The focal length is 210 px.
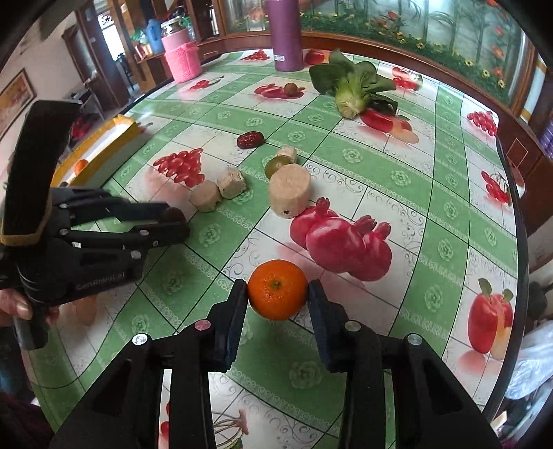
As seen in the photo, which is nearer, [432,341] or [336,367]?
[336,367]

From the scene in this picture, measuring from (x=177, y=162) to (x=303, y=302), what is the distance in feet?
0.71

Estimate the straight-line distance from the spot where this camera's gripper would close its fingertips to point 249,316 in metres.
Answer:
0.03

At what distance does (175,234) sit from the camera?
0.531 ft

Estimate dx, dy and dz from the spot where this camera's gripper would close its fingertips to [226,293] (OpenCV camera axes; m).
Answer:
(-0.037, 0.011, 0.022)

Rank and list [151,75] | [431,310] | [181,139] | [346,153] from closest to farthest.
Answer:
[431,310], [346,153], [181,139], [151,75]

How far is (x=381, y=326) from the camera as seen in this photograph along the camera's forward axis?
12.7 centimetres

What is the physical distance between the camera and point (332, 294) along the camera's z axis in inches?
5.62

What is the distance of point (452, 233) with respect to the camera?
15.2 centimetres

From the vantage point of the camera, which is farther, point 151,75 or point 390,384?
point 151,75

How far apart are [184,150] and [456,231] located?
1.057ft

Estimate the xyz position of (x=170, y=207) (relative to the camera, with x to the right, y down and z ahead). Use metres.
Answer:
(-0.095, -0.021, 0.176)

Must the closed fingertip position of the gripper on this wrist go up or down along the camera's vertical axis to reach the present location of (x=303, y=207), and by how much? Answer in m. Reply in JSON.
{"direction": "up", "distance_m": 0.055}

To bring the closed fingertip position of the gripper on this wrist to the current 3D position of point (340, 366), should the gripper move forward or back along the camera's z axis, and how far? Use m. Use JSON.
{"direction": "back", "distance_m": 0.068}

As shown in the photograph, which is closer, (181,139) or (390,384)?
(390,384)

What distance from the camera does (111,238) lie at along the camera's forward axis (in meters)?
0.10

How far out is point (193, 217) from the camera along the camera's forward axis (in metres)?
0.19

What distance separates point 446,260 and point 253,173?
202 millimetres

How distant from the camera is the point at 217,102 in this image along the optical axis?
0.981 ft

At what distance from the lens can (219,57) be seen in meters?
0.49

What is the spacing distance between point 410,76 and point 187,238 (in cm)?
48.0

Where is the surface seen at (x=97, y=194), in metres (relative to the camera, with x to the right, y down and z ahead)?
(-0.160, -0.033, 0.141)

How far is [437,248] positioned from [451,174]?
4.62 inches

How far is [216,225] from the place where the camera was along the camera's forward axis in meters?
0.18

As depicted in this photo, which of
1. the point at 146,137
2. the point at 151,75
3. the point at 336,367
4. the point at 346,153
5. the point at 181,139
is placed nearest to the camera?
the point at 336,367

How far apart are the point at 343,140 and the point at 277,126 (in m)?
0.08

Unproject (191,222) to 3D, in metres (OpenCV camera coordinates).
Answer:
(-0.076, -0.008, 0.185)
